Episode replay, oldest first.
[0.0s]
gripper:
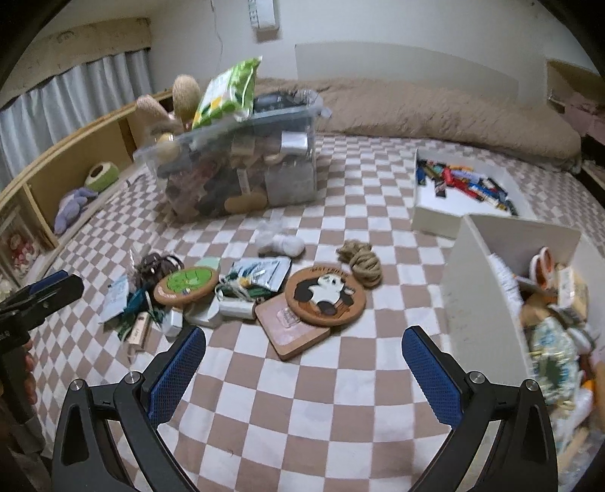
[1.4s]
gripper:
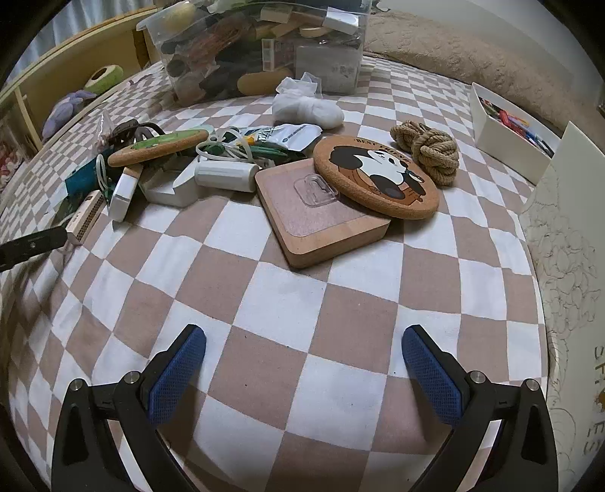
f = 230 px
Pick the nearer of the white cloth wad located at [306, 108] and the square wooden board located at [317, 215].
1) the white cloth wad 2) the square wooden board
2

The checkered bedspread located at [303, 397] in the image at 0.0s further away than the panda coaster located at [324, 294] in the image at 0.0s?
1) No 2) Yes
1

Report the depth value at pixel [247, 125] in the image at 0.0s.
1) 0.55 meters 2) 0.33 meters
2

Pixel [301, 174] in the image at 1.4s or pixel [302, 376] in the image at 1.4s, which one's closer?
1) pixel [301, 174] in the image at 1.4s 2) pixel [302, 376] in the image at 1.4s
2

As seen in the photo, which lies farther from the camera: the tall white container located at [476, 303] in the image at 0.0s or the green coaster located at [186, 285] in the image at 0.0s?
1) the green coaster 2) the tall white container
1

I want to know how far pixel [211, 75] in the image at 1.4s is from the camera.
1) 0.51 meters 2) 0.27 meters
2

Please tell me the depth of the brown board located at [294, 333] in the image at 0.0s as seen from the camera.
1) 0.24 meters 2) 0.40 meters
1

